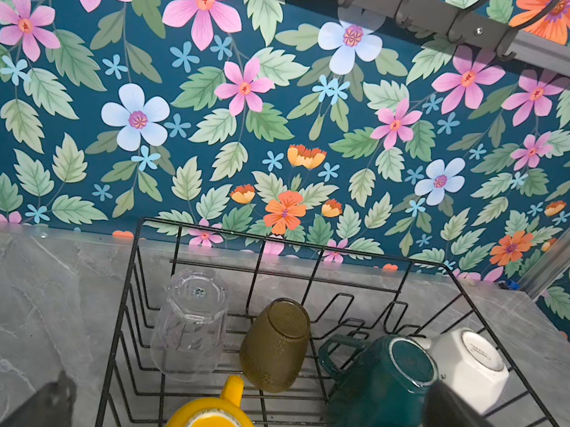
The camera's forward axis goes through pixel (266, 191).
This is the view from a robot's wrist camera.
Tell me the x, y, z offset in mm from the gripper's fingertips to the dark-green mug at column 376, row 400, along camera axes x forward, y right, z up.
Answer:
(242, 123, -127)
